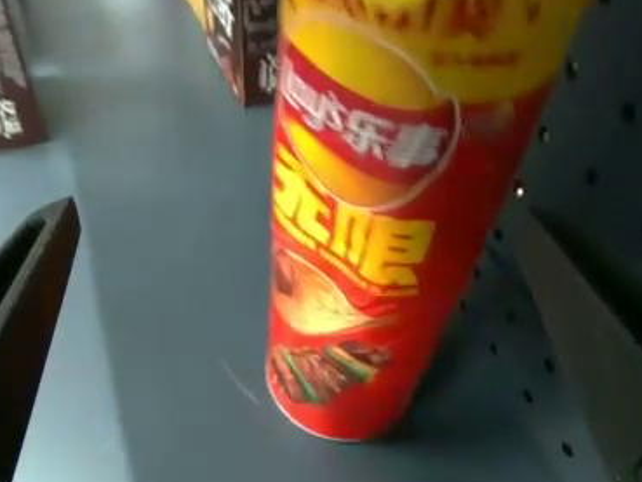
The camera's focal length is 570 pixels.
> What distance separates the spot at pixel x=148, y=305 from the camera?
30.1 cm.
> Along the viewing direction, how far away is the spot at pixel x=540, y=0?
11.2 cm.
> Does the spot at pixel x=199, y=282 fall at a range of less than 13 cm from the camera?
No.
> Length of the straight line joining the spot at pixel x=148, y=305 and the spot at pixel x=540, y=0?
24.5 cm.
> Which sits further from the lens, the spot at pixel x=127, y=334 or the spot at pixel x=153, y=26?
The spot at pixel x=153, y=26.
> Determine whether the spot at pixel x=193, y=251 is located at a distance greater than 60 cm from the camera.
No.
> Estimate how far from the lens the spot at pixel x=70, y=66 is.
44.1 cm.
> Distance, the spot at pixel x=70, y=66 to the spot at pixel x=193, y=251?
22.2 cm.
